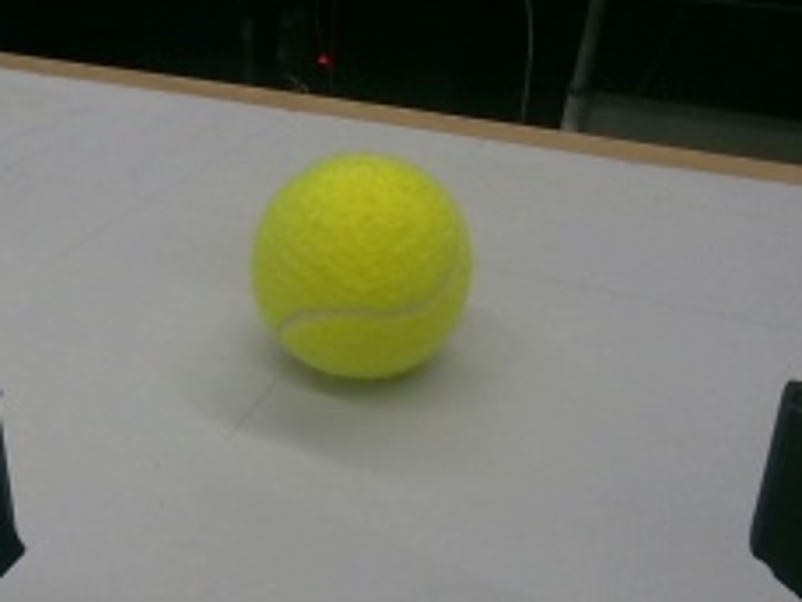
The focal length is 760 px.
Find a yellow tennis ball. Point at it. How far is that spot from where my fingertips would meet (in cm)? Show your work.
Where the fingertips would meet: pixel (377, 443), depth ≈ 11.2 cm
Yellow tennis ball: pixel (362, 253), depth ≈ 19.9 cm
Forward = object depth - fingertip depth = 19.9 - 11.2 = 8.7 cm
Right of the fingertips ≈ 0.3 cm
Down from the fingertips ≈ -4.3 cm
Distance = sqrt(forward^2 + right^2 + down^2) = sqrt(8.7^2 + 0.3^2 + (-4.3)^2) = 9.7 cm
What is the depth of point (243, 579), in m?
0.179
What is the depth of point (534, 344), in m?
0.260
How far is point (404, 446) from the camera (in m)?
0.217
